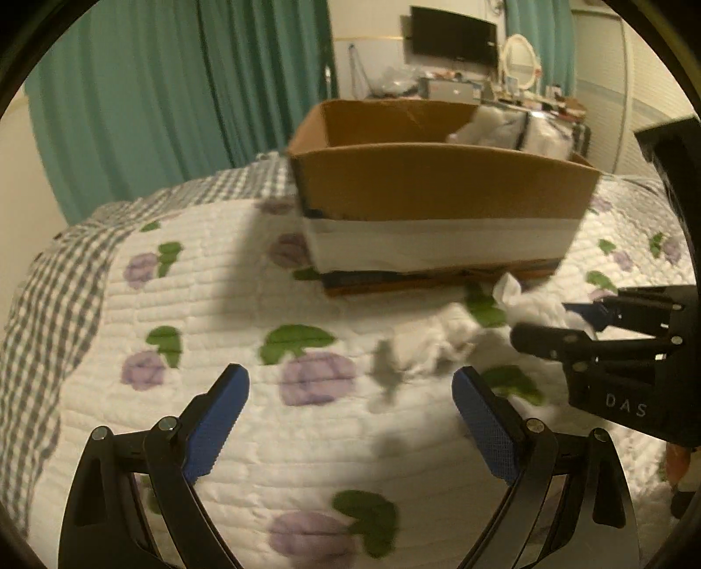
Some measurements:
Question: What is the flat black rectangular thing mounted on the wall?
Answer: A TV or monitor screen

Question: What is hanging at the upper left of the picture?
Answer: A teal curtain

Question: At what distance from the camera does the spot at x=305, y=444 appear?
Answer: 13.5 cm

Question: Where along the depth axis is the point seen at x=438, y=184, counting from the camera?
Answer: 13.1 cm

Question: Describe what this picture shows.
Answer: An open cardboard box and some crumpled white material sit on a floral quilt on a bed, with gripper jaws in the foreground and a second gripper reaching in from the right.

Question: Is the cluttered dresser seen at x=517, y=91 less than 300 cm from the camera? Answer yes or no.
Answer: yes

